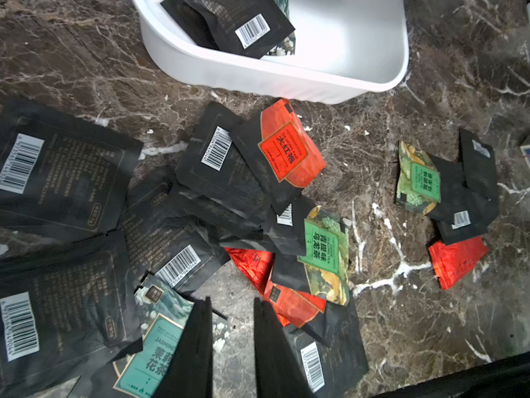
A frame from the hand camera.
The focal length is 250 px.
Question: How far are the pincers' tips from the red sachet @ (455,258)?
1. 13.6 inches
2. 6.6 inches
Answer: 1

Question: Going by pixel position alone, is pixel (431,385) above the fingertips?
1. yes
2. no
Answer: 2

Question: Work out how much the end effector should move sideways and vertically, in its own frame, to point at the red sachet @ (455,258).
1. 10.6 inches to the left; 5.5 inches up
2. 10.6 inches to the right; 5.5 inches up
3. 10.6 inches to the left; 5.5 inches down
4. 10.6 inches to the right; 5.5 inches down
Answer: 4

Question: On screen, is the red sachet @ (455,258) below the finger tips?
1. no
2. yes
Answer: 1

